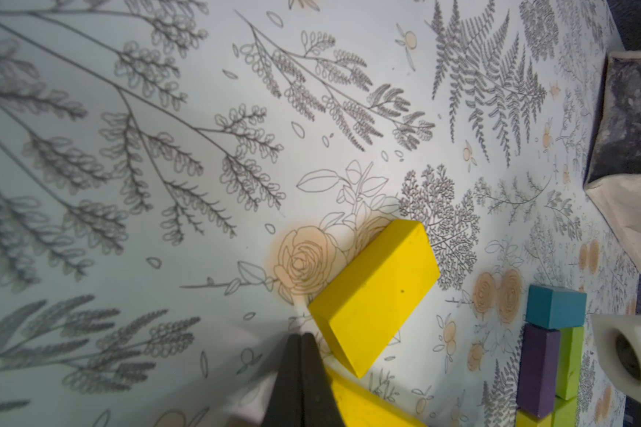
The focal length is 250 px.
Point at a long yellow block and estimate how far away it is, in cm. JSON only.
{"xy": [363, 306], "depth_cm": 9.5}
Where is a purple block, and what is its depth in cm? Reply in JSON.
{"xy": [542, 340], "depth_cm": 19.3}
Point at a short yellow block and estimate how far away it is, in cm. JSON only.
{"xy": [353, 395], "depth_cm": 9.6}
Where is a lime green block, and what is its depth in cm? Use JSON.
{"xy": [572, 334], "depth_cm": 22.1}
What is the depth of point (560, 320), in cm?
20.4
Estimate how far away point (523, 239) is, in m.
0.197
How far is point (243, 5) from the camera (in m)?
0.083
